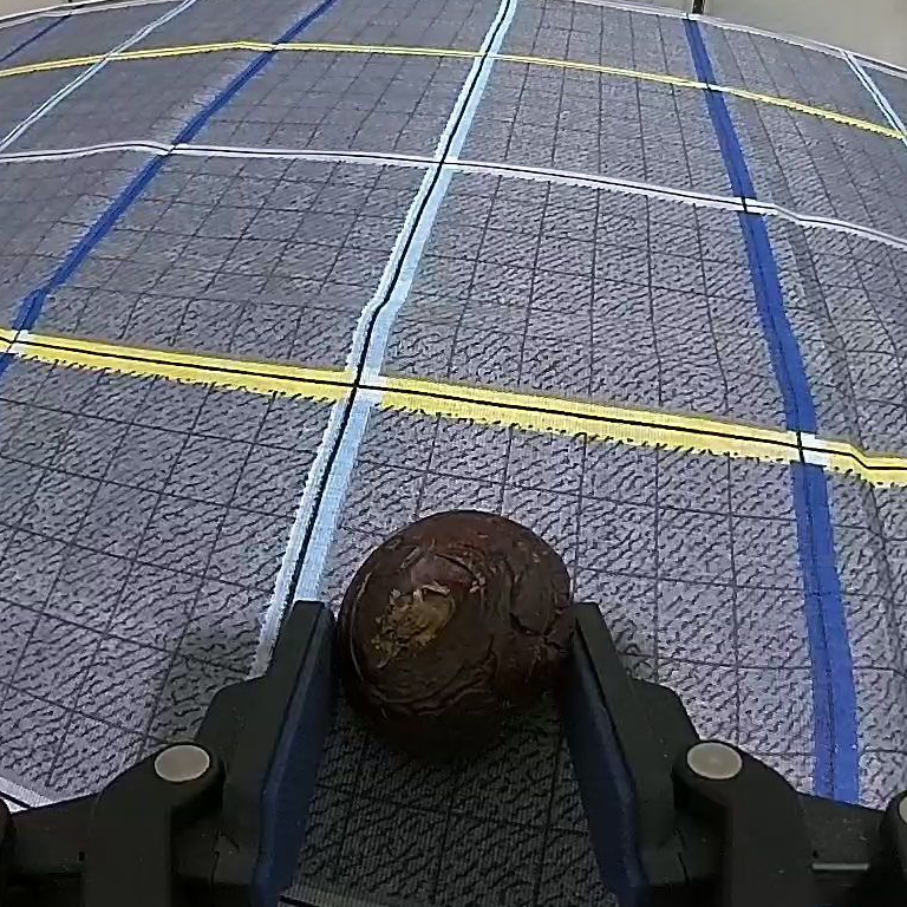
Question: Estimate the camera's range to the dark wrinkled fruit.
Answer: Approximately 0.100 m.

Question: Determine the physical width of the dark wrinkled fruit.
Answer: Probably around 0.037 m.

